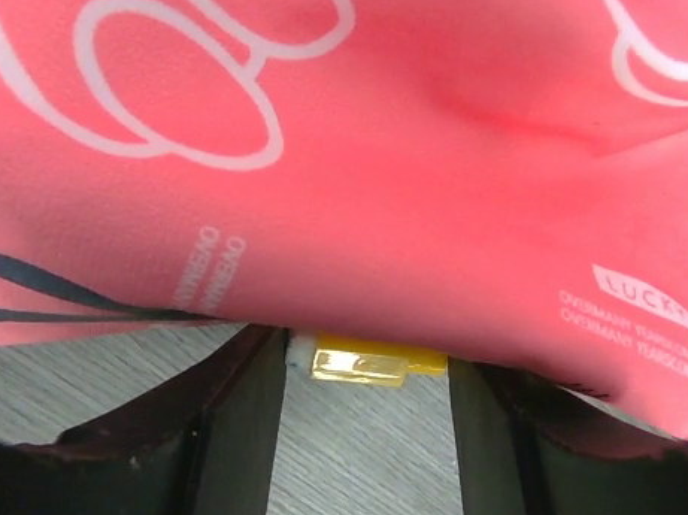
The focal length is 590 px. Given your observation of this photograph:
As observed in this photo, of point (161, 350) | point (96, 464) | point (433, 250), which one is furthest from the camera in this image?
point (161, 350)

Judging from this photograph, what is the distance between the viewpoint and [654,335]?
3.26 inches

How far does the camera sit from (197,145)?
0.07 m

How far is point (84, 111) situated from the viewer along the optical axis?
0.204 ft

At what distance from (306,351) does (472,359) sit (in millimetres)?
62

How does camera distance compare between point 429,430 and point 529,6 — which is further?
point 429,430

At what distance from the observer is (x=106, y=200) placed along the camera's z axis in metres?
0.06

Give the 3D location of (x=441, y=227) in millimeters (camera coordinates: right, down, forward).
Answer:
(13, -4, 75)

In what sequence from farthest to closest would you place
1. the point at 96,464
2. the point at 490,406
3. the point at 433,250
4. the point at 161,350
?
the point at 161,350 > the point at 490,406 > the point at 433,250 > the point at 96,464

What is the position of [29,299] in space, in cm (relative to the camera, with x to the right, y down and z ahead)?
(-3.8, 0.5, 7.2)

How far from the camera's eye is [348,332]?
7.7cm

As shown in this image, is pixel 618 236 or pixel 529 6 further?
pixel 618 236

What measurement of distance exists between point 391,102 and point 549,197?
0.03 m

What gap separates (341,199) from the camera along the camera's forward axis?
71mm

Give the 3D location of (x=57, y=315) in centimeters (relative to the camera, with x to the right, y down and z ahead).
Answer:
(-3.7, 0.8, 7.7)

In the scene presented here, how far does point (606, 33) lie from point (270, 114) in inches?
1.66

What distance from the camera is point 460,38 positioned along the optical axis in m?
0.07

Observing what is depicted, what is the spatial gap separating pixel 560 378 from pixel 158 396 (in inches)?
2.42

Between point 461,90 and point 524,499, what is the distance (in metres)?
0.05

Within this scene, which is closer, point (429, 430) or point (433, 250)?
point (433, 250)

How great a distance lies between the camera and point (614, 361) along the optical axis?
8.0 centimetres

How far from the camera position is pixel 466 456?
118 mm

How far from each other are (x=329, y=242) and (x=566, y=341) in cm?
3.5
